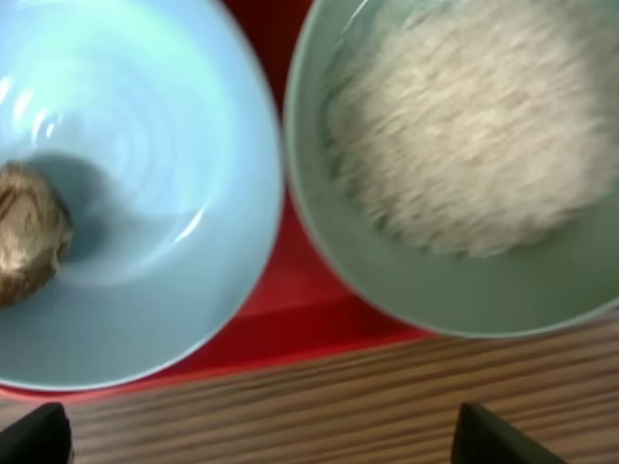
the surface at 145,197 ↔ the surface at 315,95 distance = 6.3 centimeters.
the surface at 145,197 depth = 16.6 centimeters.
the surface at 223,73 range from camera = 14.4 centimeters.
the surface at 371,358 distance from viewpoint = 20.6 centimeters.
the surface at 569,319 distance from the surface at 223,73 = 12.0 centimeters.
